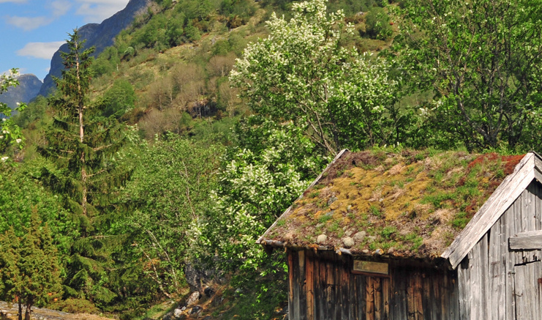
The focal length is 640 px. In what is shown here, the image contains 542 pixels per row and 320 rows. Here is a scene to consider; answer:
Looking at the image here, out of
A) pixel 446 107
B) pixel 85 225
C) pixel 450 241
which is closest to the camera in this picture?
pixel 450 241

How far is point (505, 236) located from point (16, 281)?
57.2 ft

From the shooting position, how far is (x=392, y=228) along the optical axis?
1579cm

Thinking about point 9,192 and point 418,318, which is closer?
point 418,318

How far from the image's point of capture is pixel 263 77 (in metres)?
23.3

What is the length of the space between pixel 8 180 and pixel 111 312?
11.0 meters

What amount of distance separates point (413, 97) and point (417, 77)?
5.71 metres

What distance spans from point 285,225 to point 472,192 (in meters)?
5.26

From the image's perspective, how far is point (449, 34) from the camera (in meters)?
23.2

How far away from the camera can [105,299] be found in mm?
37726

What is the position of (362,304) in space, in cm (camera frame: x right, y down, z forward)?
(229, 359, 1655)

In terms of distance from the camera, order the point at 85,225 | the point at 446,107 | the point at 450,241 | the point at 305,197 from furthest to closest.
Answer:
the point at 85,225
the point at 446,107
the point at 305,197
the point at 450,241

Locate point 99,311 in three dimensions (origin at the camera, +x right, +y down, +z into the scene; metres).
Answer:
(-9.96, 8.69, 37.70)

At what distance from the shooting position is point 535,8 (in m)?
23.3

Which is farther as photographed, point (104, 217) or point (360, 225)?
point (104, 217)

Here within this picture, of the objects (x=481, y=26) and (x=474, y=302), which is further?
(x=481, y=26)

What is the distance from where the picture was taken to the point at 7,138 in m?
16.9

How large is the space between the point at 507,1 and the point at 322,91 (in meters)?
7.30

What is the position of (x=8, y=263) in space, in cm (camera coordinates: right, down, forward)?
(-997, 391, 2454)

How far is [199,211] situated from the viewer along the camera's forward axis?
125ft

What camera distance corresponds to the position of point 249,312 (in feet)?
79.3

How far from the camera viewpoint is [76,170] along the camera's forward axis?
3893cm

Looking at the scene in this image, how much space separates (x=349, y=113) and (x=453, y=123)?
13.6 feet
